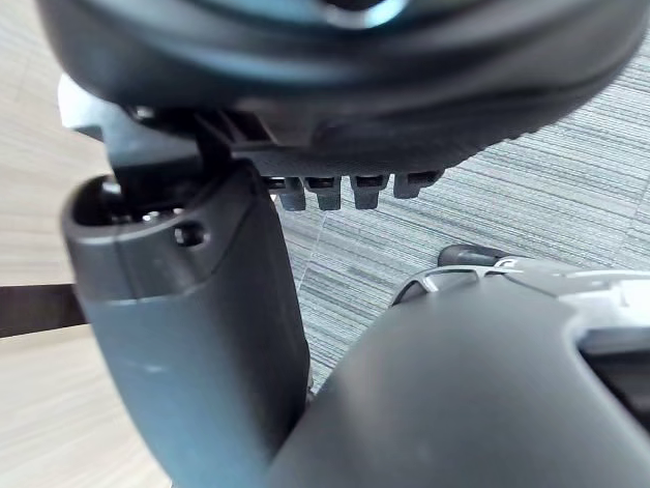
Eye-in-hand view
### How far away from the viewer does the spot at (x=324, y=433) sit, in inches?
around 2.9 in

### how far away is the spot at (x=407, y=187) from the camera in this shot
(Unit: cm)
around 9.9 cm

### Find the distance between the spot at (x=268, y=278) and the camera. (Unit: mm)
around 61 mm

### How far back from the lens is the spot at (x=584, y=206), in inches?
around 19.4 in

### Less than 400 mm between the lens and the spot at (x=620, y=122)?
no

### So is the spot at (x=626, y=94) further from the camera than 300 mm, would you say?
yes

